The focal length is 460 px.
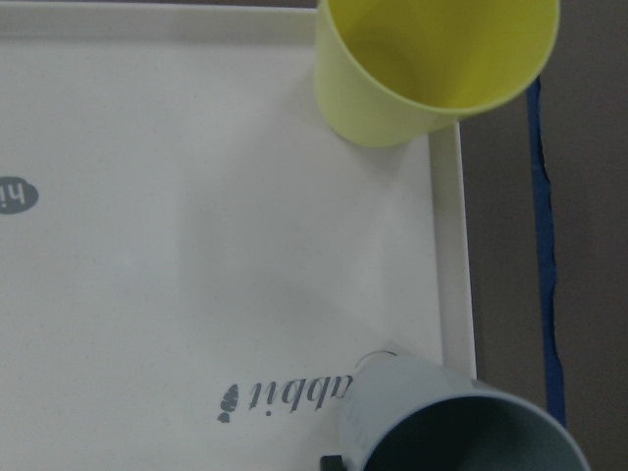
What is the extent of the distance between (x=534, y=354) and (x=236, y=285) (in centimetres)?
15.1

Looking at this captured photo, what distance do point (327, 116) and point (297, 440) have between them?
147 mm

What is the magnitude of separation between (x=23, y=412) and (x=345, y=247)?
15.5 cm

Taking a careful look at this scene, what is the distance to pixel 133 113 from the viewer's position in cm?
20.3

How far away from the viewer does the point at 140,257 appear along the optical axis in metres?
0.201

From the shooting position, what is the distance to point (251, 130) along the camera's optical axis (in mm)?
209

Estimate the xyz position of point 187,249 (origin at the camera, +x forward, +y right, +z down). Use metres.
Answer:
(0.204, -0.056, 0.005)

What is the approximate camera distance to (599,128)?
240 millimetres

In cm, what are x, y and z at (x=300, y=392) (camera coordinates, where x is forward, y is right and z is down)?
(20.7, -0.6, 7.0)

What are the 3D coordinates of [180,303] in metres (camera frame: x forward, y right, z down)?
(0.202, -0.059, 0.029)

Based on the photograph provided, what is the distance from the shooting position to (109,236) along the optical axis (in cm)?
19.9

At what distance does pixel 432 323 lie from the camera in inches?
8.49

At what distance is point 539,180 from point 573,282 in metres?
0.055

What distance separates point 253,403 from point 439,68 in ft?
0.561

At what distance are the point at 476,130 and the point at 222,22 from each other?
13.2 cm

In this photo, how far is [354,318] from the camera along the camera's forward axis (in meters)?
0.212

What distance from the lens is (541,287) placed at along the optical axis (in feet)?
0.755

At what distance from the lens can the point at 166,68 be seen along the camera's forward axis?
20.5 cm
